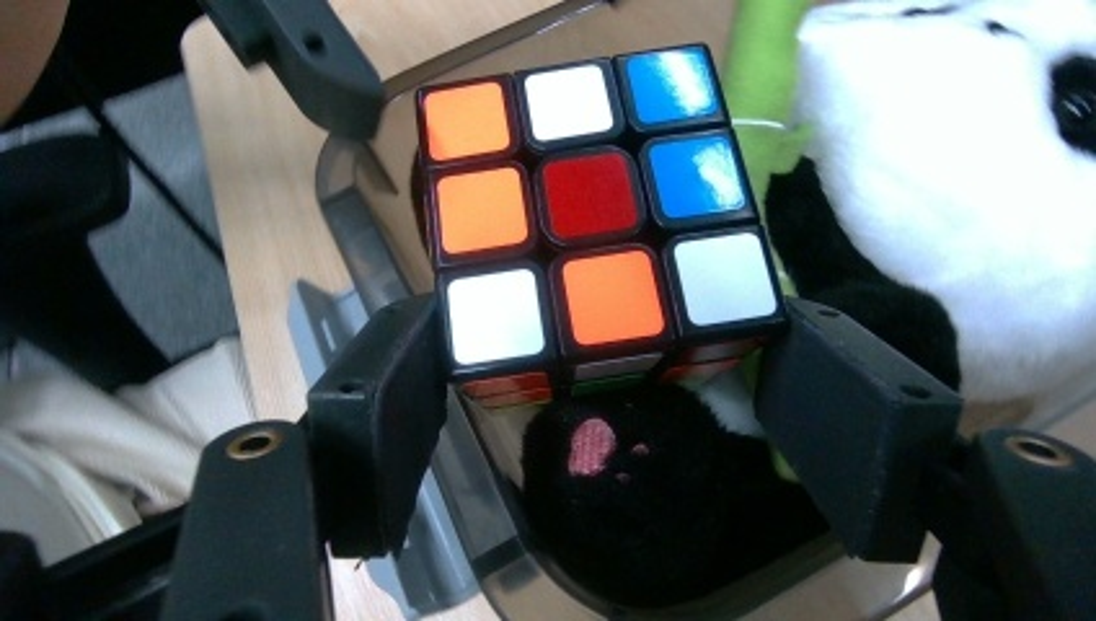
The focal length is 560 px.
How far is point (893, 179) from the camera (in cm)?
13.4
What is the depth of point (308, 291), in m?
0.151
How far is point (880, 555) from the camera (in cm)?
6.8
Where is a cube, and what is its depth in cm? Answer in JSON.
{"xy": [588, 195], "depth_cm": 8.3}
